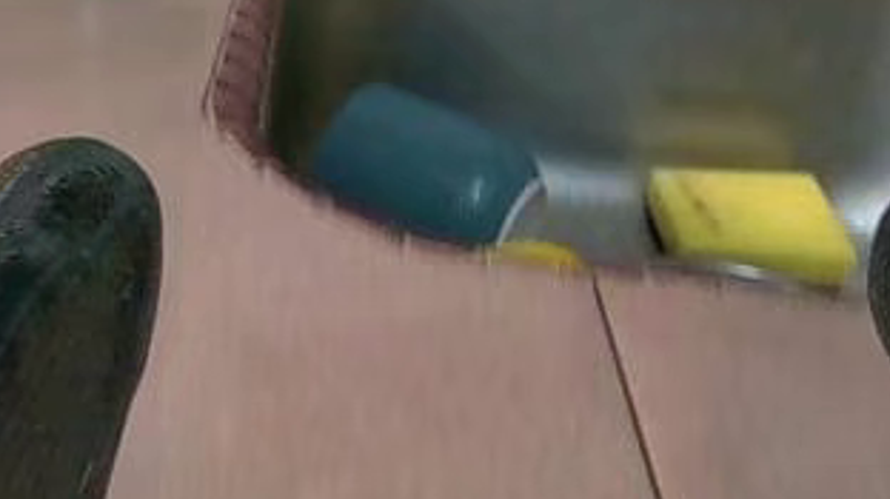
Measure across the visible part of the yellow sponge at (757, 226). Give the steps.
Real size: about 9.9 cm
Edge pixels: (656, 223), (841, 229)
Size in pixels = sqrt((841 - 656)^2 + (229 - 223)^2) = 185 px
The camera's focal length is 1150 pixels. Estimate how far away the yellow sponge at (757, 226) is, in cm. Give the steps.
Depth = focal length * real size / size in pixels = 1150 * 9.9 / 185 = 61.5 cm
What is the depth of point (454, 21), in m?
0.593
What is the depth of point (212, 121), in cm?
31.6
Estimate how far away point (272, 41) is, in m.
0.403
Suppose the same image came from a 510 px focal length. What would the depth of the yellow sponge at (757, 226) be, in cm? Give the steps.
Depth = focal length * real size / size in pixels = 510 * 9.9 / 185 = 27.3 cm
